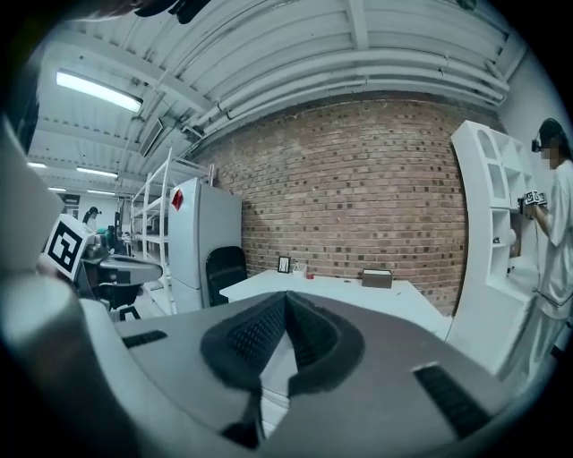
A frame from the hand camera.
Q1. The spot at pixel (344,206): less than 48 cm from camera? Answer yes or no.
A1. no

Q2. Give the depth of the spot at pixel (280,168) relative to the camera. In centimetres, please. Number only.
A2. 122.9

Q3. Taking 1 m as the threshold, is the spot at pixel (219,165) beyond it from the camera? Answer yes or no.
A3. yes

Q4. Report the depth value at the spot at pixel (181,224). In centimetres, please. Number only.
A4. 89.7

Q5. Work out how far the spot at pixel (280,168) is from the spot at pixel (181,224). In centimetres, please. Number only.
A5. 99.3

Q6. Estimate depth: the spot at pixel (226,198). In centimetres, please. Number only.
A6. 112.7

